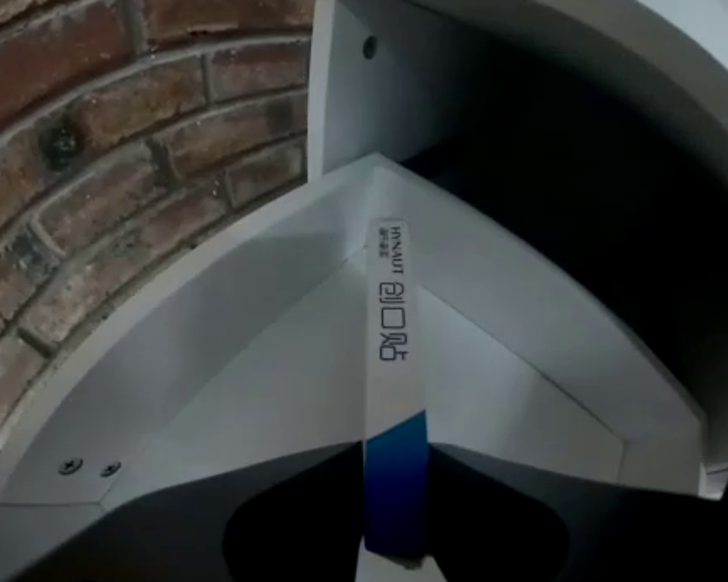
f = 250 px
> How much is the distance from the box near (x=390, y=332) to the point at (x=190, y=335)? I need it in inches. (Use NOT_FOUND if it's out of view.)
Approximately 4.0 in
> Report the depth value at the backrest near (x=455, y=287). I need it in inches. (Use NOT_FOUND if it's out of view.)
NOT_FOUND
